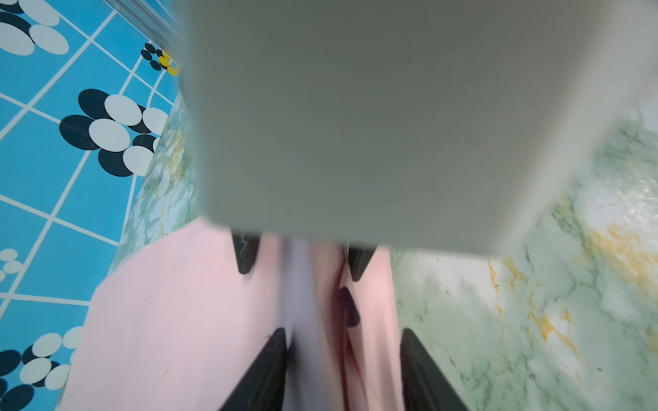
Is the surface at (x=71, y=230) less than 300 mm from the camera? Answer in JSON. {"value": false}
Which one is farther, camera-wise: the surface at (x=100, y=69) or the surface at (x=501, y=268)? Answer in JSON. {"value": "surface at (x=100, y=69)"}
does the surface at (x=558, y=206) exceed 91 mm in distance from the camera
Answer in JSON. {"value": true}
Find the distance between the surface at (x=617, y=345) and the camera. Report lengths in mm. Answer in JSON. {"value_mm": 104}
How far is the surface at (x=78, y=54) from me, looking through this camera? Report lengths in mm. Answer in JSON. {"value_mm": 429}
What is the depth value of the surface at (x=65, y=133)? Report lengths in mm. Answer in JSON. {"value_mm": 397}
